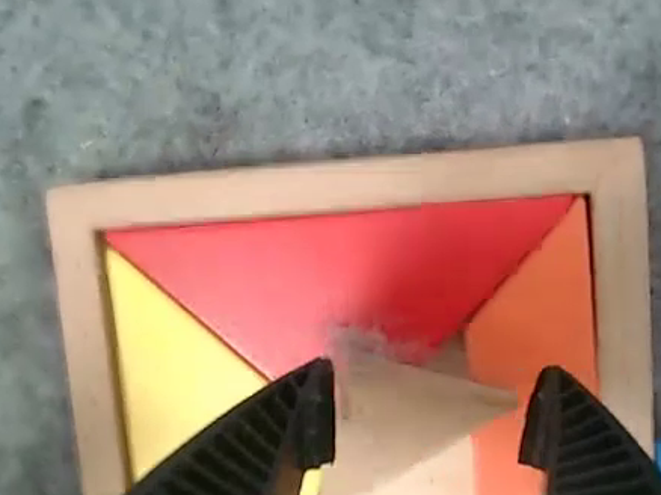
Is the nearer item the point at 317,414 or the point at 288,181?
the point at 317,414

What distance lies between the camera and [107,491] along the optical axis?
0.163 meters

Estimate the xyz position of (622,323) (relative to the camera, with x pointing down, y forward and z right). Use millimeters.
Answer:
(15, 130, 57)

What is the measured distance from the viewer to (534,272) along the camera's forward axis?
5.25 inches

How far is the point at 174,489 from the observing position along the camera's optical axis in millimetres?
93

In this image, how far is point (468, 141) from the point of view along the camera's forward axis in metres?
0.142

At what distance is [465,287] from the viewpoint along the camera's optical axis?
0.137m

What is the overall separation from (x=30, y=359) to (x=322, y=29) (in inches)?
4.11

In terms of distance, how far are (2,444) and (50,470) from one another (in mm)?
14

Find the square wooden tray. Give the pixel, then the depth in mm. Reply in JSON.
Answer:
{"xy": [341, 181], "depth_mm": 141}

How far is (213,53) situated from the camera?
0.152 meters

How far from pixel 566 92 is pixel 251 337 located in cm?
8.4

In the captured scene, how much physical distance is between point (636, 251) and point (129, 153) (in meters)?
0.111

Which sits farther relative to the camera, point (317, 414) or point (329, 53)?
point (329, 53)

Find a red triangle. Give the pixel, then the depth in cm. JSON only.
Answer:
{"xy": [356, 266], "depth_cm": 14.1}

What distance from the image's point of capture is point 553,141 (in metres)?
0.138

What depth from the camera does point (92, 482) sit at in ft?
0.539

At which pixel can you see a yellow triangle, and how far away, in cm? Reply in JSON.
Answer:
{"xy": [168, 364], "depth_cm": 15.7}

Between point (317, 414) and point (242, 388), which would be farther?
point (242, 388)

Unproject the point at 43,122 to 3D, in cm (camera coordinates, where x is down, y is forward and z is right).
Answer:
(-2.8, 16.3, -6.5)
